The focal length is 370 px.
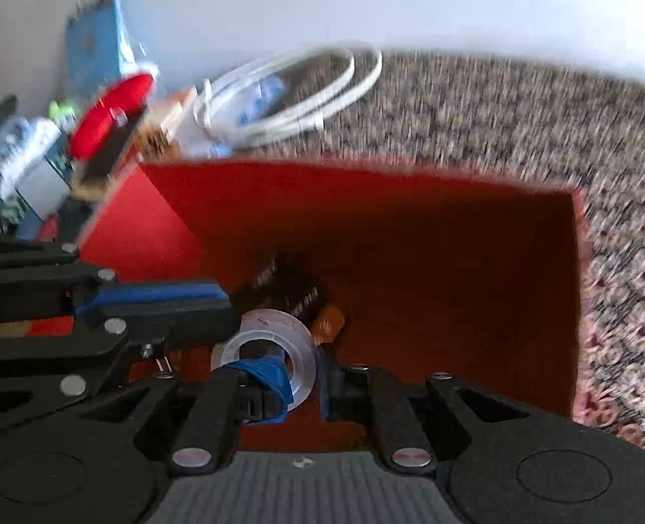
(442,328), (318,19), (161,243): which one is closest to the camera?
(442,328)

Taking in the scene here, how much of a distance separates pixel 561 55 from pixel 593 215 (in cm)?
27.9

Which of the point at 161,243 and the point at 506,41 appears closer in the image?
the point at 161,243

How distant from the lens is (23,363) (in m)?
0.070

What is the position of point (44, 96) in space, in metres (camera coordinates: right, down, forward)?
(-0.904, -0.542, 0.884)

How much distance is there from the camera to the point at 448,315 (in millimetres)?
255

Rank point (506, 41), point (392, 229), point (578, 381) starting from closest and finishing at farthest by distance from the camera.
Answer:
1. point (578, 381)
2. point (392, 229)
3. point (506, 41)

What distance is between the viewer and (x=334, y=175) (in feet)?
0.645

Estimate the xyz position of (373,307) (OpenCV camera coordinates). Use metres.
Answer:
(0.038, 0.033, 0.274)

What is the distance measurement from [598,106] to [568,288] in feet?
1.162

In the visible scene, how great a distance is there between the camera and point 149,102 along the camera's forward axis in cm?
56.7

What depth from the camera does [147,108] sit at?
53.9cm

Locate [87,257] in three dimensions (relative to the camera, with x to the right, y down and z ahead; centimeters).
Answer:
(-16.4, -0.2, 22.4)

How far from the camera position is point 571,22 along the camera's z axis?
0.328 metres

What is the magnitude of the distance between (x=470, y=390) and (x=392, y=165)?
12.6 cm

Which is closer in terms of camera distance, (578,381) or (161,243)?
(578,381)

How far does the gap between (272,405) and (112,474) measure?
0.204 ft

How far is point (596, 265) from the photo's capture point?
9.45 inches

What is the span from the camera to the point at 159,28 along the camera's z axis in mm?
574

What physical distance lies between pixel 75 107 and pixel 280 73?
51.9 centimetres

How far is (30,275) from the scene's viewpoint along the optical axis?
4.03 inches

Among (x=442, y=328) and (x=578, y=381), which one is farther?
(x=442, y=328)

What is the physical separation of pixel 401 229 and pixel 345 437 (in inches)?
5.42
